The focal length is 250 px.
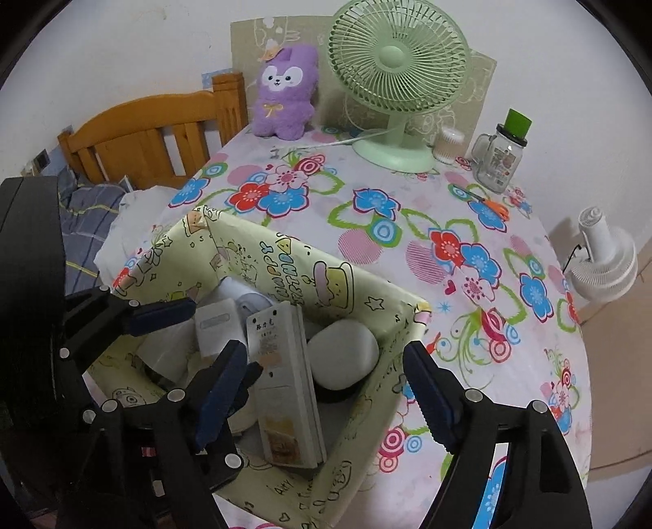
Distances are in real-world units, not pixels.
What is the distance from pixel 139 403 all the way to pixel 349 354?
0.15m

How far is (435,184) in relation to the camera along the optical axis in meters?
0.41

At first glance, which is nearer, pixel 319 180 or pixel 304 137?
pixel 319 180

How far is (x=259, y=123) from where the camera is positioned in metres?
0.45

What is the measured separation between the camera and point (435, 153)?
0.47m

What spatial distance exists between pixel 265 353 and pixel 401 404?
5.10 inches

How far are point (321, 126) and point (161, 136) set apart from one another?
0.50 m

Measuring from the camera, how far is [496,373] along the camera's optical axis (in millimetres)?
213

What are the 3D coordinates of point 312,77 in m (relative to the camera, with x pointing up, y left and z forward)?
(0.403, 0.022, 0.384)

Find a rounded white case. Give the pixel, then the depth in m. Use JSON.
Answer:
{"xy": [342, 358], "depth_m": 0.174}

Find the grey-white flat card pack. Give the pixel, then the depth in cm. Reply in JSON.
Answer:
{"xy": [281, 379], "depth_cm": 16.1}

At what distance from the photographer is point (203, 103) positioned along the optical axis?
0.46 metres

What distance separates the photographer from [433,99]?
0.27 metres

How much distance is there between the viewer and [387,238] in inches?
12.26

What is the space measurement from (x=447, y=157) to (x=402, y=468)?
1.848ft

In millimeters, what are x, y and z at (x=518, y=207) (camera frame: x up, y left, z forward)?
(156, -423, 408)

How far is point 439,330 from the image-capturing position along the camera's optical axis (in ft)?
0.80

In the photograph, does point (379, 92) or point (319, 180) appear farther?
point (319, 180)

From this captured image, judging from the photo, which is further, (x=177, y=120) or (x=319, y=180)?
(x=177, y=120)
